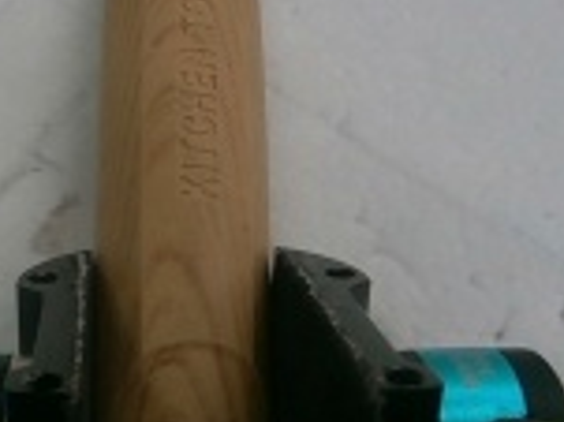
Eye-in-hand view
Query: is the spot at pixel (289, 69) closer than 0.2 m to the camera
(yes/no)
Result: yes
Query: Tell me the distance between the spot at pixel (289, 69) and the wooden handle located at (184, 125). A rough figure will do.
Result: approx. 0.04 m
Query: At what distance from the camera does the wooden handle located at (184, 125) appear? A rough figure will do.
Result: approx. 0.10 m
